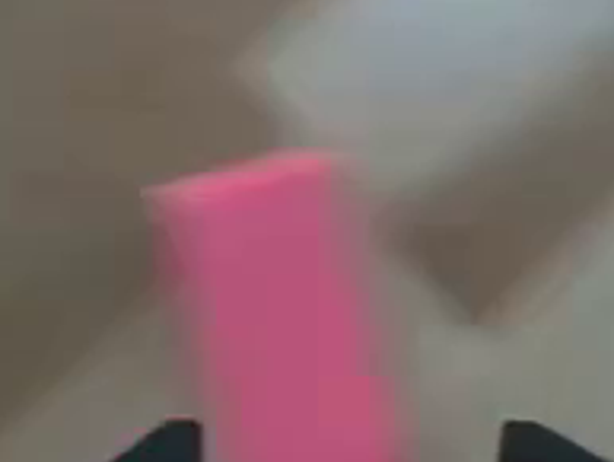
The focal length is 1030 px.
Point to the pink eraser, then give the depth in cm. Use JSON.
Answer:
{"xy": [284, 355], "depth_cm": 12.2}

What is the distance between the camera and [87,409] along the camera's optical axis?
122mm

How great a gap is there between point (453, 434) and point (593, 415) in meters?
0.019

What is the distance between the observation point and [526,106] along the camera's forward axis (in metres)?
0.129

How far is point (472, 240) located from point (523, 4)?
2.9 cm

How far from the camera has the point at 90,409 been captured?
0.401 ft

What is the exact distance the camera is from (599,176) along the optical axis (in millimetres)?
130

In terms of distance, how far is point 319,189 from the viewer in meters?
0.123

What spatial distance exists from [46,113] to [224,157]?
2.1 cm

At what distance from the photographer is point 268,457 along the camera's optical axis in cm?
12.1

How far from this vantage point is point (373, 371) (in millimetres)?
124

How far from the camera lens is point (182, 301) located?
123 millimetres

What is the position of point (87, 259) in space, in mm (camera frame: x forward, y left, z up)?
(121, 26, -3)

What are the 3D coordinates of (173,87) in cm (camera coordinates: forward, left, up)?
(12.2, 1.6, 1.7)

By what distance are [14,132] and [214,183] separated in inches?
0.94
